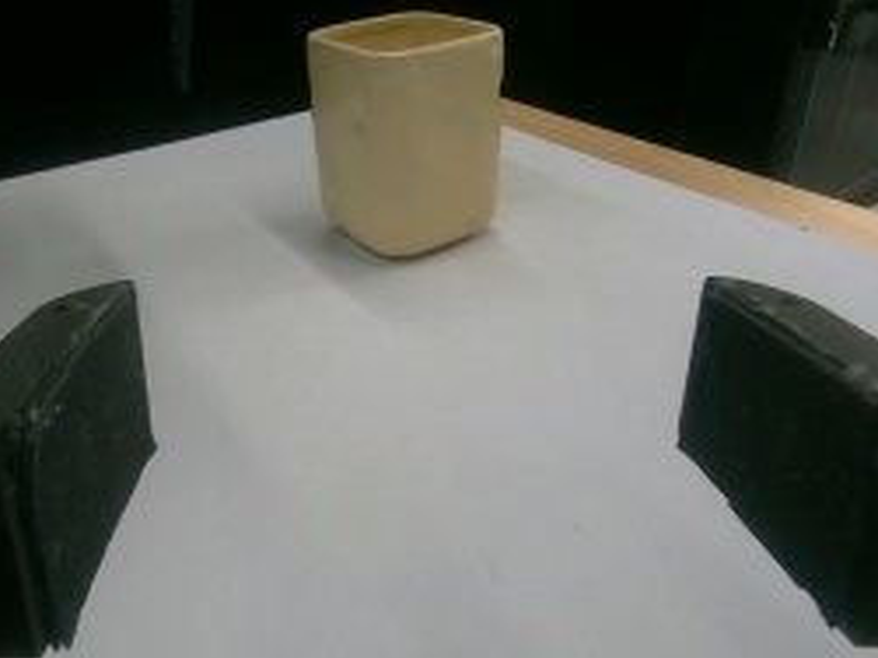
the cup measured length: 0.14 m
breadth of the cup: 0.10 m
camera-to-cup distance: 0.35 m
